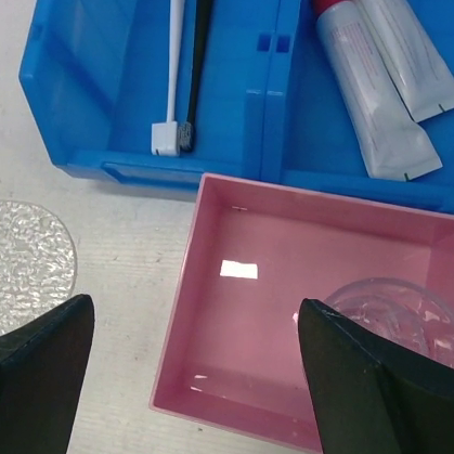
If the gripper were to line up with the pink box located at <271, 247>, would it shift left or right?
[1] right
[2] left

1

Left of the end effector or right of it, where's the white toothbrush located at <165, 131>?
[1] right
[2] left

2

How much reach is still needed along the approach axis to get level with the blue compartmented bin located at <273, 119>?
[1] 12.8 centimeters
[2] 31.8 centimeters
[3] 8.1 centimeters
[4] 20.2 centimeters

1

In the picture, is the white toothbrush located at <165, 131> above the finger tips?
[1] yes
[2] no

1

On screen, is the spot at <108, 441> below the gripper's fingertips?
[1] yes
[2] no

1

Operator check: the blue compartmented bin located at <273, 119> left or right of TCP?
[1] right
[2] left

1

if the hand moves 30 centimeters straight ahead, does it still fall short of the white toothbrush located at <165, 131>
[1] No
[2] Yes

1

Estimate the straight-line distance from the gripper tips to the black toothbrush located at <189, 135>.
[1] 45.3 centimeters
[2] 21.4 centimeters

2

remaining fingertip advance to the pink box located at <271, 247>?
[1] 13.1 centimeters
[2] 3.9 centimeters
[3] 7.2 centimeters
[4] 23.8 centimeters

1

